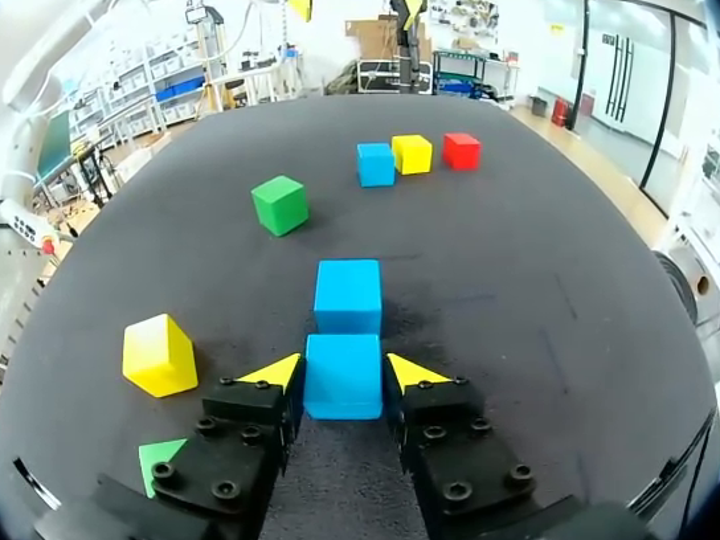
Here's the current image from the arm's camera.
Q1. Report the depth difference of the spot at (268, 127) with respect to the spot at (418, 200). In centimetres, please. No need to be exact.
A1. 15

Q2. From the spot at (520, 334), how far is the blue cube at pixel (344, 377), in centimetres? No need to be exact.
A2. 11

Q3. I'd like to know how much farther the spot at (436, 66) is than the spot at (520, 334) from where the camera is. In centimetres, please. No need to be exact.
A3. 289

